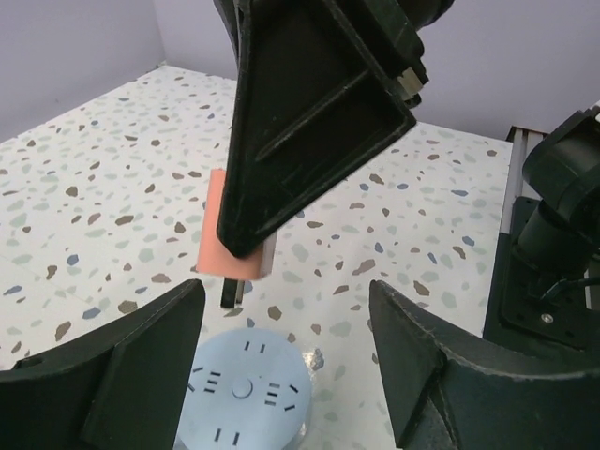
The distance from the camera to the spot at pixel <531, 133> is 582 millimeters.
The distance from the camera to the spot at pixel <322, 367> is 305 millimeters.
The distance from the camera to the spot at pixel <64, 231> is 419 millimeters.
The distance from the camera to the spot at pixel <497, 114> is 587 millimeters.
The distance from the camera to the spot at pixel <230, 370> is 273 millimeters.
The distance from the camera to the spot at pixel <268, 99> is 129 millimeters.
